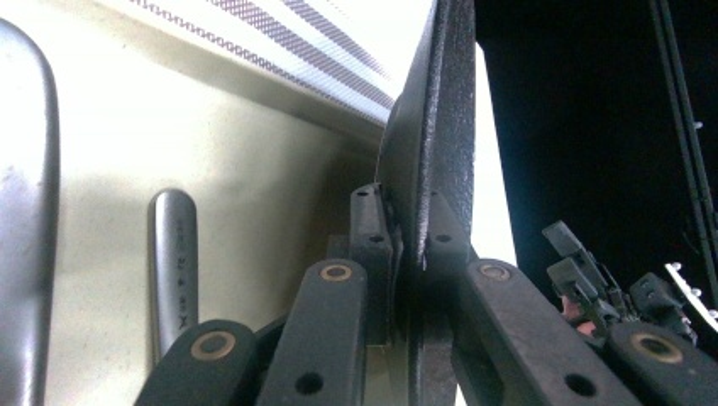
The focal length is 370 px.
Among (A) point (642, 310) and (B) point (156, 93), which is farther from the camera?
(A) point (642, 310)

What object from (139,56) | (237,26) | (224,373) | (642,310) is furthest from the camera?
(642,310)

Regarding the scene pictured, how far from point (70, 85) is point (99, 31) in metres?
0.016

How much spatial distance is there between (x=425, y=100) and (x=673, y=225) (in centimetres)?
118.1

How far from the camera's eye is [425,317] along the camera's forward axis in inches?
3.16

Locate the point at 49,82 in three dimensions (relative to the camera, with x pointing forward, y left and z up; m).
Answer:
(0.082, 0.070, 0.027)

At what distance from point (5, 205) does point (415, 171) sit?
86 millimetres

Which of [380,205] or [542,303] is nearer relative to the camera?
[542,303]

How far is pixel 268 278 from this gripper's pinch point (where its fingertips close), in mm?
51

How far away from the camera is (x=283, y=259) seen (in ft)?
0.462

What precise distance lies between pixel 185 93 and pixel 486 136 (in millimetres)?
464

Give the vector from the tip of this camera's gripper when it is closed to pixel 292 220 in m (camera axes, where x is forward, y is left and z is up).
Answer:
(0.034, 0.036, 0.001)

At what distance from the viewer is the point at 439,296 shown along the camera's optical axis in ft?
0.262

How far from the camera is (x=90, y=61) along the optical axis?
0.092m

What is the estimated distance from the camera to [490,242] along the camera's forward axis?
0.441 metres

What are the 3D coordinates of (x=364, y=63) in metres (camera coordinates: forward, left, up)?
(0.229, -0.004, 0.088)

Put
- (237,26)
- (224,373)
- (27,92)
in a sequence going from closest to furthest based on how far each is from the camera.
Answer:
(224,373) → (27,92) → (237,26)

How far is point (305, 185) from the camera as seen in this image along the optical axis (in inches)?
6.22

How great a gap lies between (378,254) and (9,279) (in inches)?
2.88

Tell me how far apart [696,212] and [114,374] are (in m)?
1.234

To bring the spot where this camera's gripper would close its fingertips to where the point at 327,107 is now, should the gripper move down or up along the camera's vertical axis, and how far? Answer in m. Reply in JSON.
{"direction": "up", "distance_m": 0.050}

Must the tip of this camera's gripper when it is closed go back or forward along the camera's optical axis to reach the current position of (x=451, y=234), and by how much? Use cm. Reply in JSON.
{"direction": "back", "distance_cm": 2.9}

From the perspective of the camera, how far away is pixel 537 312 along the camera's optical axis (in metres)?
0.062

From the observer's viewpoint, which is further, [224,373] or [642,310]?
[642,310]

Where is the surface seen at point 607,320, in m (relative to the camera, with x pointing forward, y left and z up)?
(0.341, -0.231, -0.109)

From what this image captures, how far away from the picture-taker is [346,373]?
5.0 centimetres

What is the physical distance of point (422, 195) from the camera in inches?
3.40
